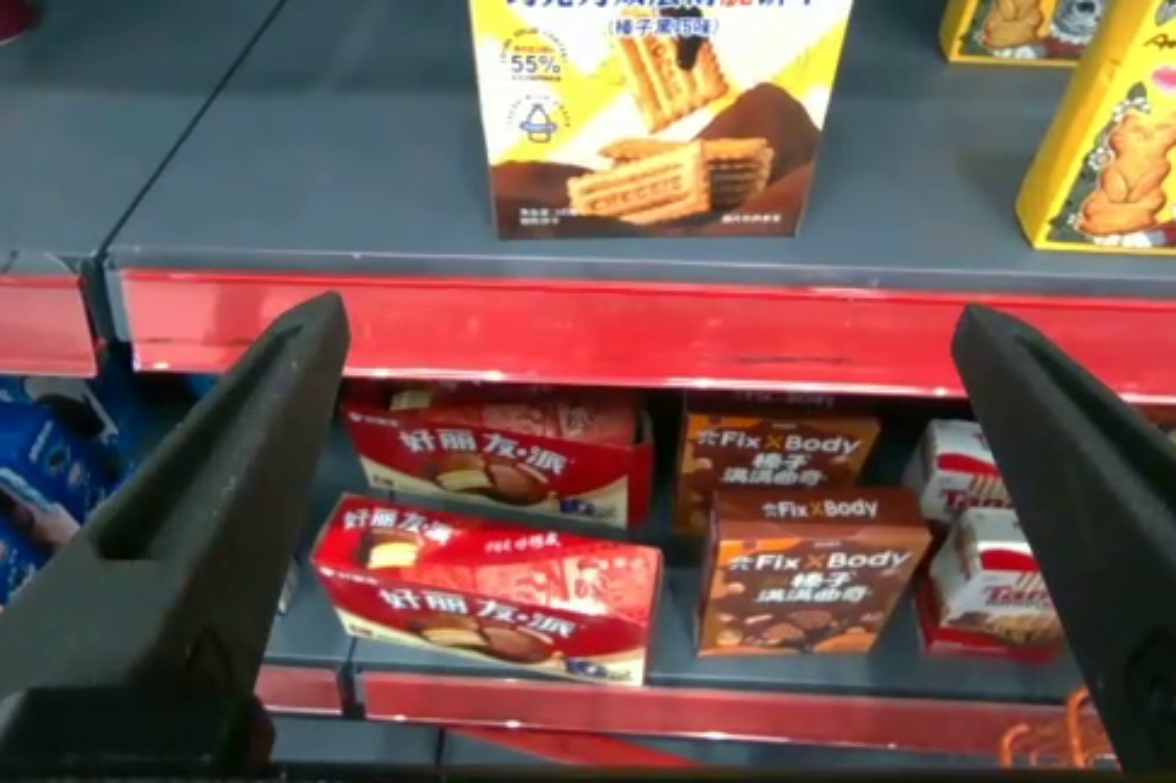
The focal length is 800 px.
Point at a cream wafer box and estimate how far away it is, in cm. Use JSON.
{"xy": [660, 15], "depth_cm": 24.5}
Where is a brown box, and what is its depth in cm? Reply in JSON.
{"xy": [815, 551], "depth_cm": 51.1}
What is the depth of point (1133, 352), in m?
0.297
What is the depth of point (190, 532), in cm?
7.9
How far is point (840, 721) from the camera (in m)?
0.597
